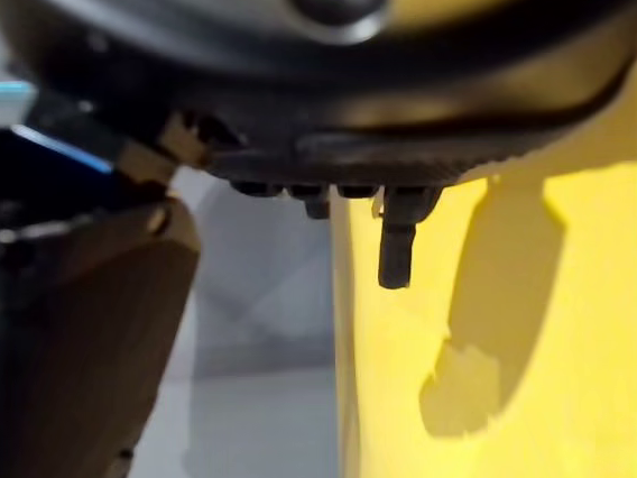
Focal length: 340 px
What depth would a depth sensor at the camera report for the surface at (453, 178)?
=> approx. 7.4 centimetres
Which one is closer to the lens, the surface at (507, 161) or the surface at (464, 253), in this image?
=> the surface at (507, 161)
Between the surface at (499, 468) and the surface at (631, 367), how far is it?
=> approx. 7.1 centimetres
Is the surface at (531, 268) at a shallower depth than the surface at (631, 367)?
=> nope
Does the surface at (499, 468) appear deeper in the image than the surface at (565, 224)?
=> yep
